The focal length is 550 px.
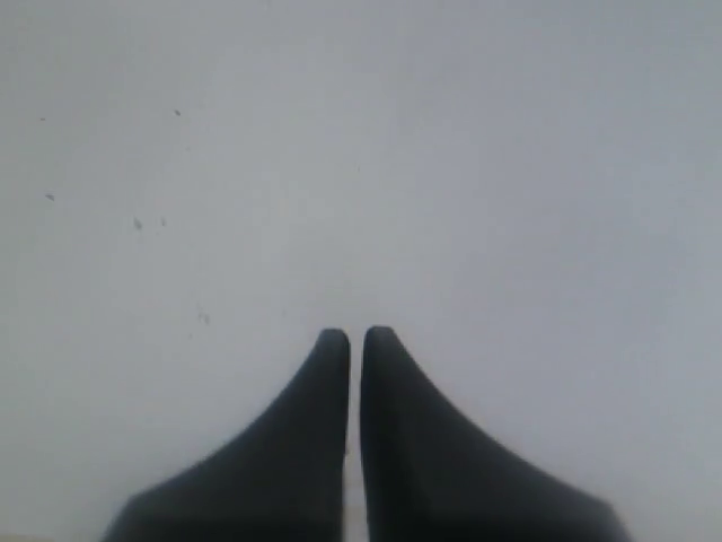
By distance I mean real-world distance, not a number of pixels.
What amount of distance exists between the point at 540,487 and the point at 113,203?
581mm

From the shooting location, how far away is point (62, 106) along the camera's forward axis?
0.554 meters

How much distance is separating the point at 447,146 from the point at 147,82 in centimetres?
30.3

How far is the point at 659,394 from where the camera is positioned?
0.627 meters

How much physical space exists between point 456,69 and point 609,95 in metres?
0.152

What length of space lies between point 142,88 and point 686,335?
624 mm

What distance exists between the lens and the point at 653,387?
24.62 inches

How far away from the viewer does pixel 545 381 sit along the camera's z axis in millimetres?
622

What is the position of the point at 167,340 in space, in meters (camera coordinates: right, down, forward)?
(-0.210, 0.104, 0.612)

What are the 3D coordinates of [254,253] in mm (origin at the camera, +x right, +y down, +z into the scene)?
(-111, 8, 589)

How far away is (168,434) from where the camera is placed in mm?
639

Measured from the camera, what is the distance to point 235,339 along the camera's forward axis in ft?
2.009

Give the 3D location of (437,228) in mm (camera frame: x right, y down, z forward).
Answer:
(82, -18, 583)

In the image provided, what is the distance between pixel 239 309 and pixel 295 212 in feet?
0.408

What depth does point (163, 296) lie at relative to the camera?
0.599 meters

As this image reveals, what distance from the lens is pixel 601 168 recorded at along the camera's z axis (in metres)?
0.565

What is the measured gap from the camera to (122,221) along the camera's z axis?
579 millimetres

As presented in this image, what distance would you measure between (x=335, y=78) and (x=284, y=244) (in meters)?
0.177
